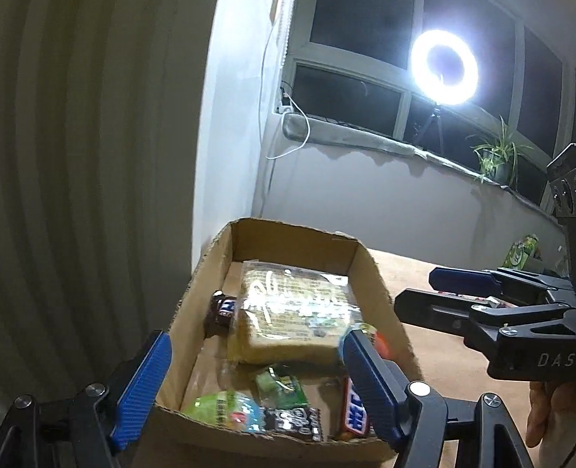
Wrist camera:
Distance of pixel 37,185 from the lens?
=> approx. 14.9cm
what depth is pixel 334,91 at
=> approx. 142.7cm
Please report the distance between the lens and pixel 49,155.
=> approx. 15.4cm
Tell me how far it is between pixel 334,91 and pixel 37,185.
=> approx. 157.1cm
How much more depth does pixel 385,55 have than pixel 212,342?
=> approx. 106.1cm
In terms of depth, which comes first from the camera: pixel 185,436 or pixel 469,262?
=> pixel 185,436
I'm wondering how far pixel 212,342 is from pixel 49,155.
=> approx. 21.9cm
